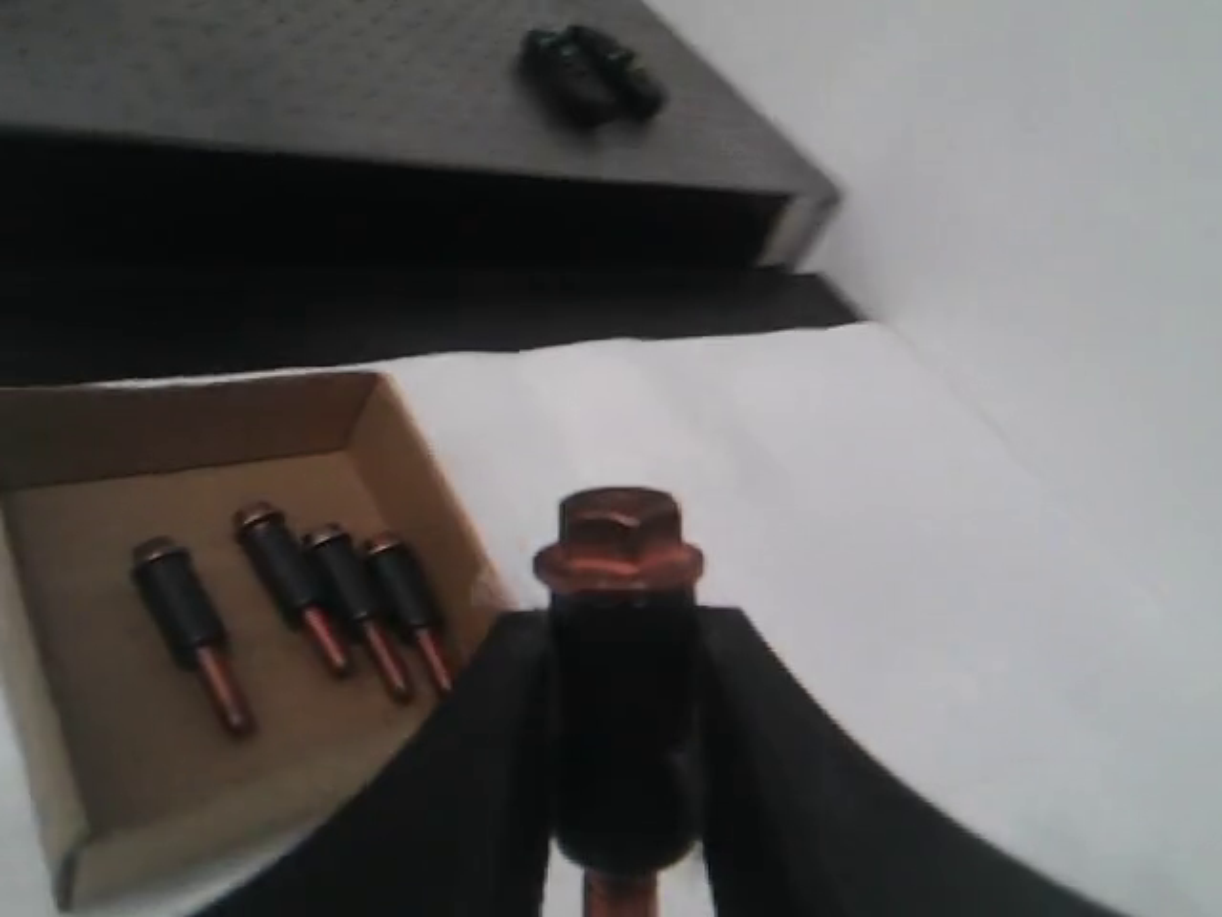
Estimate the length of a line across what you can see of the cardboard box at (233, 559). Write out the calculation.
Actual size ≈ 16.4 cm
Edges: (192, 386), (297, 824)
Size in pixels = √((297 − 192)² + (824 − 386)²) = 450 px
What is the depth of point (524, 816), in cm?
8.9
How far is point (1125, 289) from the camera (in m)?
0.599
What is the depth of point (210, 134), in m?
0.464
